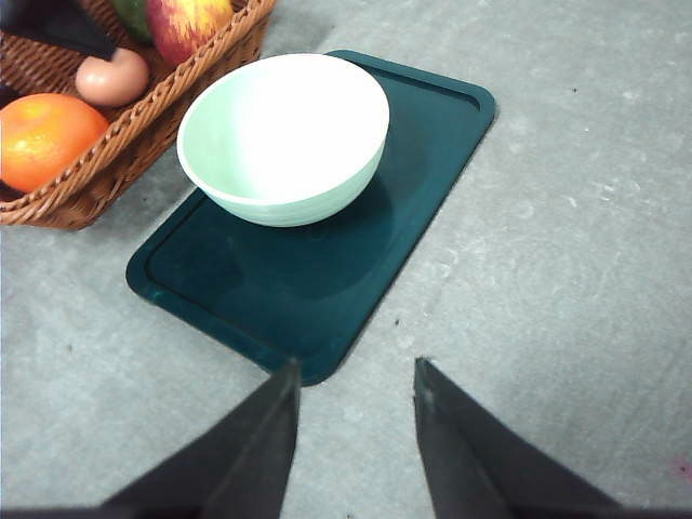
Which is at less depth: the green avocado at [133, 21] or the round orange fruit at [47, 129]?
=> The round orange fruit
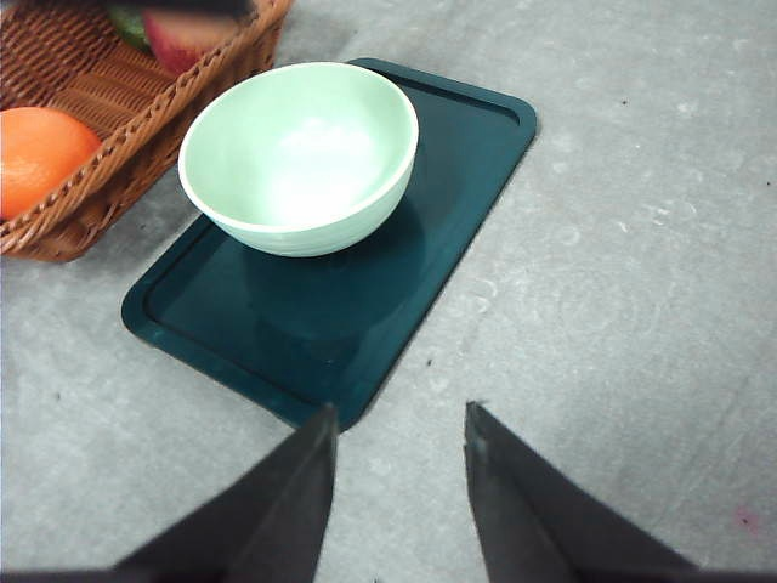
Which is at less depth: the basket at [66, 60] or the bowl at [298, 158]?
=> The bowl
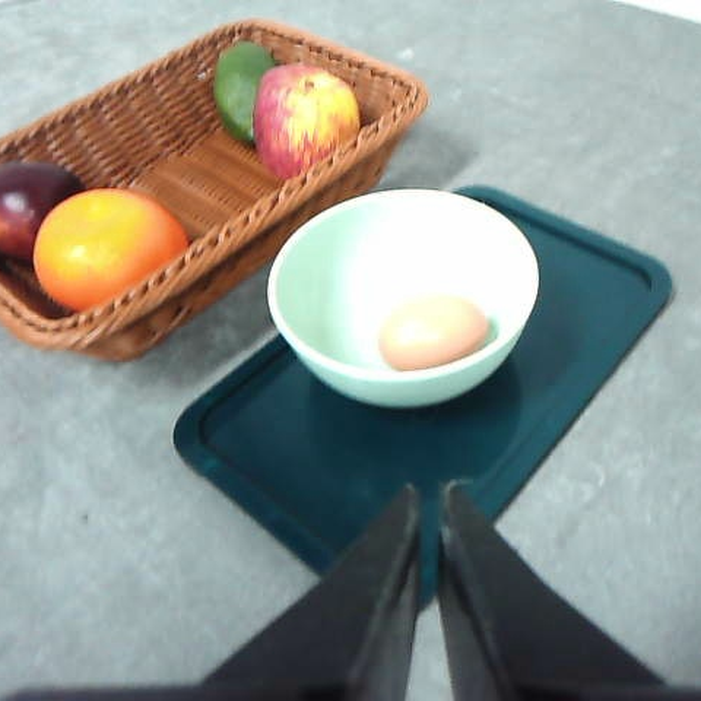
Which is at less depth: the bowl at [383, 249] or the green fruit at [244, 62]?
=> The bowl
